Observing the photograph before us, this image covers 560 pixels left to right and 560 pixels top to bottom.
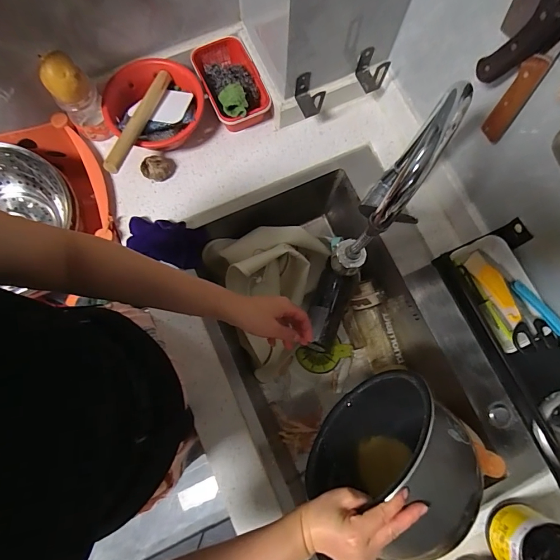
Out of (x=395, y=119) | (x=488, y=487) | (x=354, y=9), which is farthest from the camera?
(x=395, y=119)

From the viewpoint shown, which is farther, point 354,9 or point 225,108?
point 225,108

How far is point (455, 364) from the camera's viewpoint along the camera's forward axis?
643 millimetres

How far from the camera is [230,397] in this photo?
616 mm

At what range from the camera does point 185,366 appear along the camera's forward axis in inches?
24.29

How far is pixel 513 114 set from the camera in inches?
18.29

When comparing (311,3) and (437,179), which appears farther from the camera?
(437,179)

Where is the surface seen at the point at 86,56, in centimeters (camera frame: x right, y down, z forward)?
(-37.5, -43.5, 68.0)

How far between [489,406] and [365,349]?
0.268 m

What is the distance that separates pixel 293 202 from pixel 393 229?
21.9 centimetres

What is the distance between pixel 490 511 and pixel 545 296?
0.362 meters

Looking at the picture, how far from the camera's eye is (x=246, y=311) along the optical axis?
461 mm

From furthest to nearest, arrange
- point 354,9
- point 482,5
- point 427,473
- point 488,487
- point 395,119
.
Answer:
point 395,119 → point 488,487 → point 354,9 → point 482,5 → point 427,473

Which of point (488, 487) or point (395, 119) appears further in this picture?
point (395, 119)

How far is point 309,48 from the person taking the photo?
1.914 feet

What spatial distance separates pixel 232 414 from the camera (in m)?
0.608

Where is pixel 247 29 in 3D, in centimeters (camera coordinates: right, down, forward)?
(-6.3, -48.5, 67.6)

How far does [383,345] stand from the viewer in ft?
2.696

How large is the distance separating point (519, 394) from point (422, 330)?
0.206m

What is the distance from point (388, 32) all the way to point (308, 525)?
2.434ft

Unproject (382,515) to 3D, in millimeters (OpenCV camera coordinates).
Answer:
(108, 248, 377)

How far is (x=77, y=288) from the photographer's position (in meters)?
0.419

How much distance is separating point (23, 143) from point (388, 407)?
851 millimetres
